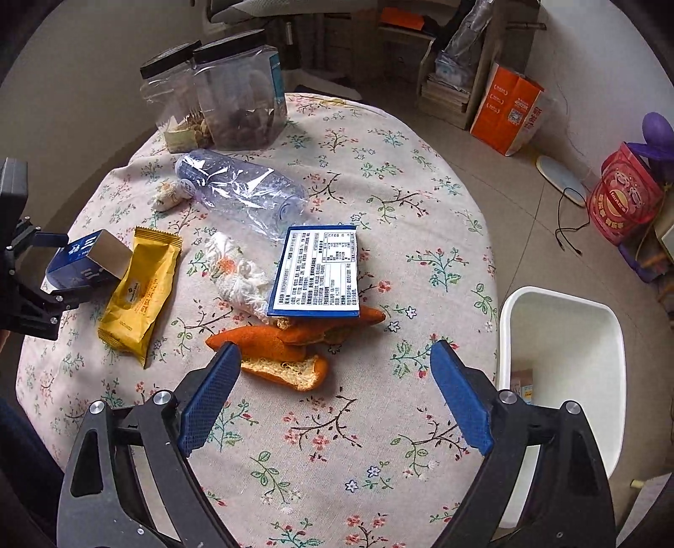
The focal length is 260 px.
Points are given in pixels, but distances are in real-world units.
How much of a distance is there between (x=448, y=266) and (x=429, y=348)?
77 mm

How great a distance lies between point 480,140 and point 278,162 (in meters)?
0.91

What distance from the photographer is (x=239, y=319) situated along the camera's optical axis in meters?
0.20

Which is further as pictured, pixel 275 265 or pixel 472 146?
pixel 472 146

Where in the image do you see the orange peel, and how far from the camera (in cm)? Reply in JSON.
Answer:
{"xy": [287, 350], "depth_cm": 17.0}

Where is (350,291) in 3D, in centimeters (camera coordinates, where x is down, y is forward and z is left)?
(1.0, 16.5, -0.8)

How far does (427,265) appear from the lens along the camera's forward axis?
0.22 meters

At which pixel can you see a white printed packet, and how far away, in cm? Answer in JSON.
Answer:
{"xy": [318, 272], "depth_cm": 17.7}

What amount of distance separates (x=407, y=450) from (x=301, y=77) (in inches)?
44.57

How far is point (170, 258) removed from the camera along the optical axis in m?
0.22

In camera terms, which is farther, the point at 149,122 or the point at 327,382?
the point at 149,122

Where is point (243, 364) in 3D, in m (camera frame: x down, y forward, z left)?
(0.064, 0.172, 0.068)

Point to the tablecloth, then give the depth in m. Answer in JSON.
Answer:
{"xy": [379, 177], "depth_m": 0.279}

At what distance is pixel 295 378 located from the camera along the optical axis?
166mm

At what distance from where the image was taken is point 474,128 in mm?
787

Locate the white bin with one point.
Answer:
[565, 337]

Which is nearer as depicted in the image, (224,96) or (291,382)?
(291,382)

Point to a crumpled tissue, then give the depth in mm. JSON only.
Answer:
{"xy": [236, 274], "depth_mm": 187}

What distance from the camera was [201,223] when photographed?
0.817 feet

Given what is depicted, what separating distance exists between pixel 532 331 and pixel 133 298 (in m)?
0.44

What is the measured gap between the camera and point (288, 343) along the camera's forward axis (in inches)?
6.52

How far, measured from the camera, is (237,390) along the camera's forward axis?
0.17 meters
